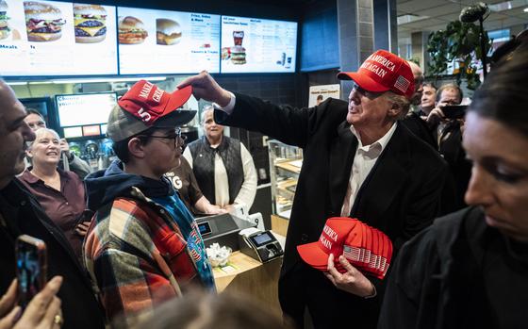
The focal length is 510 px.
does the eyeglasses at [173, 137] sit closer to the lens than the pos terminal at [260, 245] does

Yes.

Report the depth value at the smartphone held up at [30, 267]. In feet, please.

3.4 feet.

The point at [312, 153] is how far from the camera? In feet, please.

5.8 feet.

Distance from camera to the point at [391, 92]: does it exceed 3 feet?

Yes.

